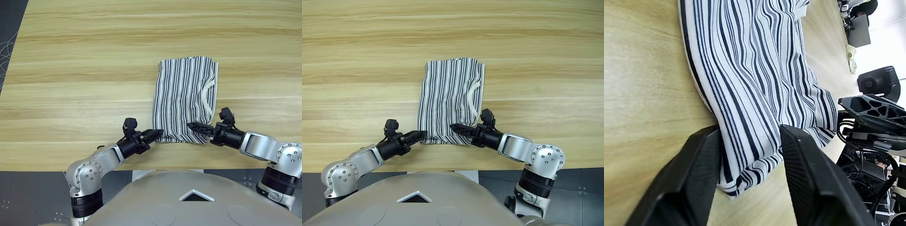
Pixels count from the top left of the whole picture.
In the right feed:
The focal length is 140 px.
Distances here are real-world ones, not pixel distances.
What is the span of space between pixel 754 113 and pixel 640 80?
65mm

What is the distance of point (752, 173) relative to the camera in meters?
0.106

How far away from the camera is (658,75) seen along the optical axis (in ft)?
0.257

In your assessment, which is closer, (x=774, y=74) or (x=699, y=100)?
(x=699, y=100)

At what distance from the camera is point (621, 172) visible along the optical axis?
0.198ft

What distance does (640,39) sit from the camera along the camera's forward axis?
2.89 inches

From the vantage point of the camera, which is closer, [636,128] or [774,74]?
[636,128]

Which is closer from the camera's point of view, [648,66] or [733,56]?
[648,66]

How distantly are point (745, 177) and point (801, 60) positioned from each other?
0.542 feet

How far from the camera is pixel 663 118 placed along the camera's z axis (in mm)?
77

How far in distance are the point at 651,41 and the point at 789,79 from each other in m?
0.139

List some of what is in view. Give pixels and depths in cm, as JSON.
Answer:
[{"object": "hem", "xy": [745, 160], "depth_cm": 9.2}]

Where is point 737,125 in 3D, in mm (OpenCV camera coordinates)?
(-12, 3, 90)

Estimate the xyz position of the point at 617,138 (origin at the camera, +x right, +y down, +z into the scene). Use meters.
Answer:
(-0.059, 0.008, 0.061)

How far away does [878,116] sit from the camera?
161 millimetres

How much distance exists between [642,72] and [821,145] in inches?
7.56

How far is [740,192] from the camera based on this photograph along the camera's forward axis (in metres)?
0.102

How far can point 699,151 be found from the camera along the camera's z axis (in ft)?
0.219
